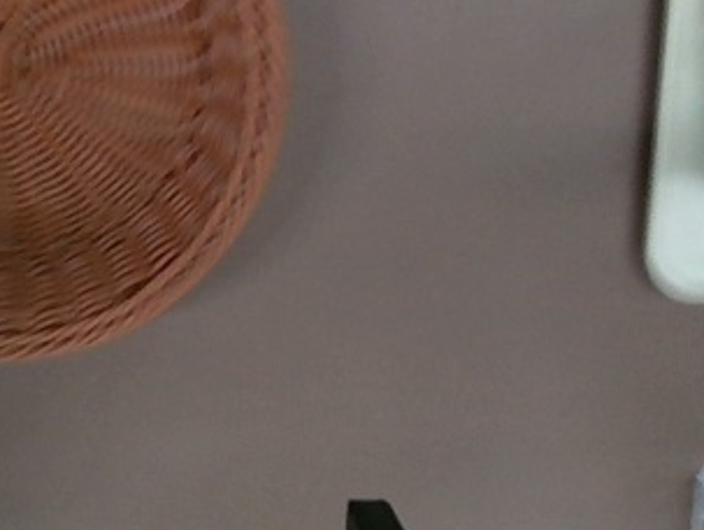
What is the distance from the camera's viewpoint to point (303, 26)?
0.452m

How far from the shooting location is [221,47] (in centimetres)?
42.3

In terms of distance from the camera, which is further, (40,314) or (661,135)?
(661,135)

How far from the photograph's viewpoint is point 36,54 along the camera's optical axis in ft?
1.387

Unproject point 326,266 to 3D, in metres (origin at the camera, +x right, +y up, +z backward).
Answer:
(-0.015, 0.000, -0.509)

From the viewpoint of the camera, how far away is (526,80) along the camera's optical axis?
481mm

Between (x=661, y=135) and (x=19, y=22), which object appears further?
(x=661, y=135)

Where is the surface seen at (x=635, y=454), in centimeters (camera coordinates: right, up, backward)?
(16.7, -11.1, -58.7)

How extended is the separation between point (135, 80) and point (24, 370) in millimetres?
190

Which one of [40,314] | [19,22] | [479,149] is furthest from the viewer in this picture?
[479,149]

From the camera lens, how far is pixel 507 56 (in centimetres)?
47.5

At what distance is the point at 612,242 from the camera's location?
52.6 cm

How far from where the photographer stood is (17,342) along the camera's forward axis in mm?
444

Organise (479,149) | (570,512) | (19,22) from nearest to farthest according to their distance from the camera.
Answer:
(19,22), (479,149), (570,512)

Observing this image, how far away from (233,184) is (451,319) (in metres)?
0.171

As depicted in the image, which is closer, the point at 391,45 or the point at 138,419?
the point at 391,45

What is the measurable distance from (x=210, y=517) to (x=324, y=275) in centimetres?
17.5

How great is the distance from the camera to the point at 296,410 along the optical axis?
0.544 meters

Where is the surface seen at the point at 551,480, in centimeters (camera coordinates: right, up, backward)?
(11.8, -12.8, -58.7)

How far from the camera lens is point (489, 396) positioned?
55.7 cm

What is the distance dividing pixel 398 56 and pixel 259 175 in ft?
0.341

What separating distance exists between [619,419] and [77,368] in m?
0.321

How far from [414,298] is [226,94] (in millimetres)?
168
